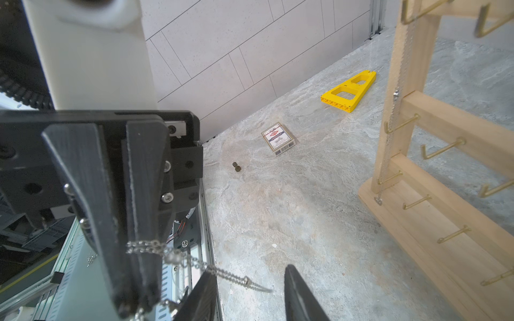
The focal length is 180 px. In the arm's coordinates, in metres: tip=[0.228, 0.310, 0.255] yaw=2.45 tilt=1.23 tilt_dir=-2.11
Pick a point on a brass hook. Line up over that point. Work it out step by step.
Brass hook: at (461, 141)
Going straight down, the gripper lands at: (315, 318)
Error right in the picture ≈ 0.165 m
Error up in the picture ≈ 0.092 m
Picture right, in the arm's axes = (cos(yaw), sin(yaw)) = (cos(2.45), sin(2.45)) = (-0.770, 0.638)
Picture up, in the arm's axes = (-sin(yaw), cos(yaw)) = (-0.638, -0.770)
Move = error right * picture right + error up * picture up = 0.165 * (-0.770, 0.638) + 0.092 * (-0.638, -0.770) = (-0.186, 0.034) m
Goal = tip + move = (0.228, 0.310) + (-0.186, 0.034) = (0.042, 0.344) m
Length of the move = sqrt((-0.186)^2 + 0.034^2) = 0.189 m
Lined up already (within 0.02 m)? 0.189 >= 0.02, so no
